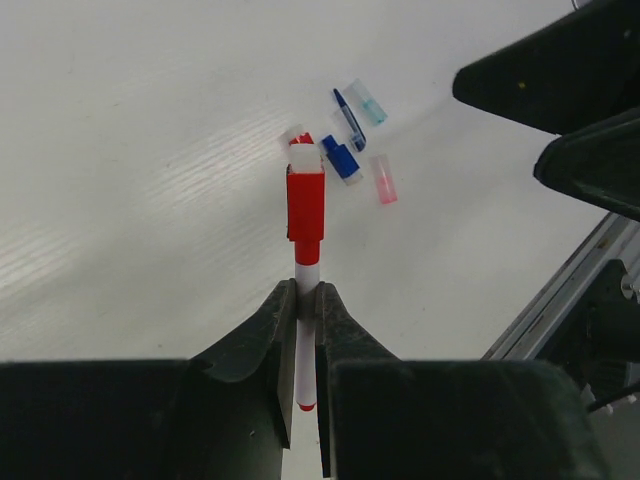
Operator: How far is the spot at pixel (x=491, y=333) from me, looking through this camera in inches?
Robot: approximately 14.6 inches
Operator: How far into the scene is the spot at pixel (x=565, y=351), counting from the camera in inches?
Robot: approximately 16.3 inches
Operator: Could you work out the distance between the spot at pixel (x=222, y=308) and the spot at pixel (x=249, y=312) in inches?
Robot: approximately 0.7 inches
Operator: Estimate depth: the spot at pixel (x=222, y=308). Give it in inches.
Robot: approximately 9.8 inches
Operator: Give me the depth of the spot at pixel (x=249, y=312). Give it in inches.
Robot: approximately 10.1 inches
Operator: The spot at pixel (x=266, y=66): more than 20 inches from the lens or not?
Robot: no
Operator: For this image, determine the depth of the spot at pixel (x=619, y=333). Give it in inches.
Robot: approximately 15.6 inches
